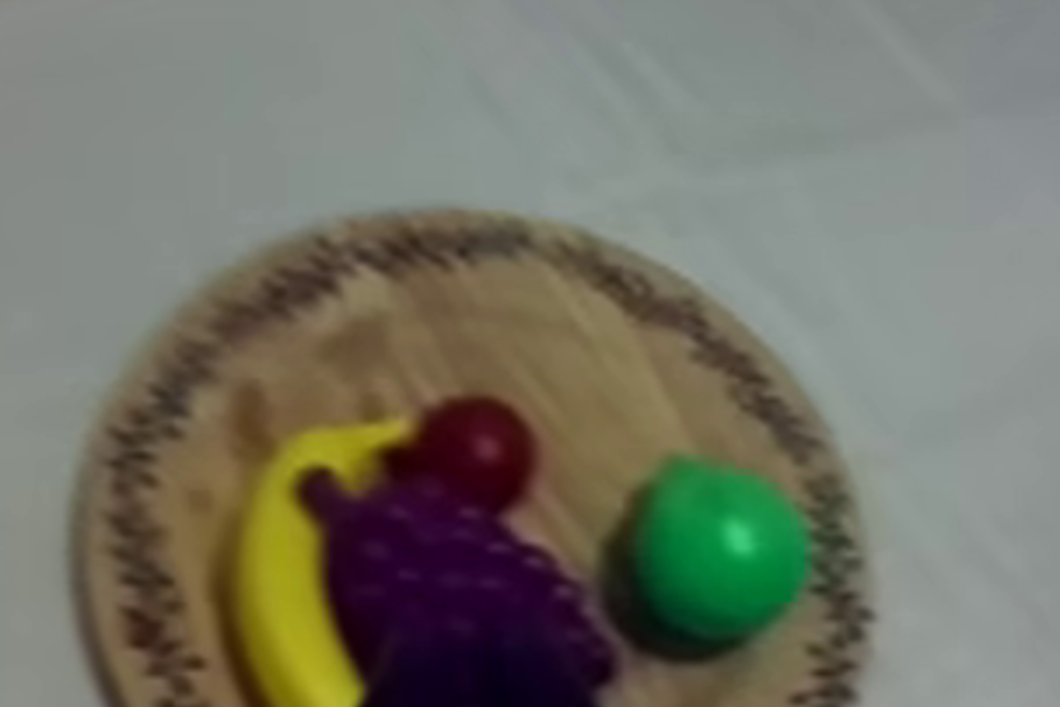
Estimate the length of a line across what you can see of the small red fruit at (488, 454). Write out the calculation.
Actual span ~ 4.5 cm
Opposite edges: (421, 429), (529, 469)
Apparent span = sqrt((529 - 421)**2 + (469 - 429)**2) = 115 px
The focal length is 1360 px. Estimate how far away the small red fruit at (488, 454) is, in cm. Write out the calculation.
Distance from the camera = focal length * actual span / apparent span = 1360 * 4.5 / 115 = 53.2 cm
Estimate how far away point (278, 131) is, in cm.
65.8
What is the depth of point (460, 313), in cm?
60.9
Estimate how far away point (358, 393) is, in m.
0.578
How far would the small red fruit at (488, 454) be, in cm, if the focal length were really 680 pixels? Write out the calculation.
Distance from the camera = focal length * actual span / apparent span = 680 * 4.5 / 115 = 26.6 cm
